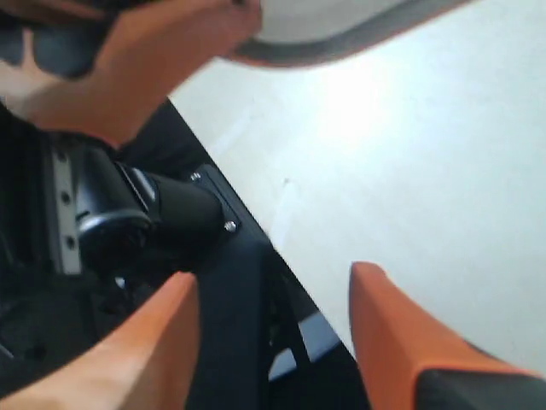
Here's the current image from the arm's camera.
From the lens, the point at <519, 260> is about 294 mm away.
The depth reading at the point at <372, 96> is 376 mm.
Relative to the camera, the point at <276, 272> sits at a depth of 387 mm.
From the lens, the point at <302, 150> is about 399 mm away.
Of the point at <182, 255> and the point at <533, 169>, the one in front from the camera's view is the point at <533, 169>.
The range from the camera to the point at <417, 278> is 325 mm.
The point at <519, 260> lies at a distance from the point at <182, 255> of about 269 mm.
